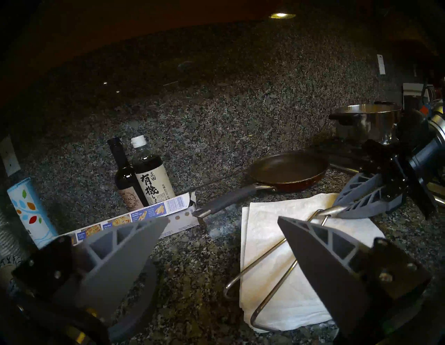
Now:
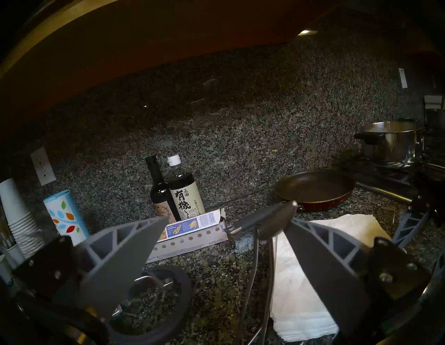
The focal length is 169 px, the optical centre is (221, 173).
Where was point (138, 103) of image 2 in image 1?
[101, 82]
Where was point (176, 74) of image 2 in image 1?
[141, 49]
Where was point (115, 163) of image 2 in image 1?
[77, 147]
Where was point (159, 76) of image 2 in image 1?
[124, 51]
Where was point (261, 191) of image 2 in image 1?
[235, 174]
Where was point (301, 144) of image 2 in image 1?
[275, 126]
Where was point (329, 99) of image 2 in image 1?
[304, 81]
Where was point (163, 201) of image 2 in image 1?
[129, 187]
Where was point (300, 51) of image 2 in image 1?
[276, 30]
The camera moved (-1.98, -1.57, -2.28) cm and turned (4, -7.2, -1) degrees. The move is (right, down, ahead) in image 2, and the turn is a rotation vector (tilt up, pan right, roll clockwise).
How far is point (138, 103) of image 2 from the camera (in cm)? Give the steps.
In image 1: (101, 82)
Lens distortion: too large to triangulate
Depth by eye: about 44.5 cm
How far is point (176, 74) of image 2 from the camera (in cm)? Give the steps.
In image 1: (141, 49)
Lens distortion: too large to triangulate
Depth by eye: about 44.9 cm
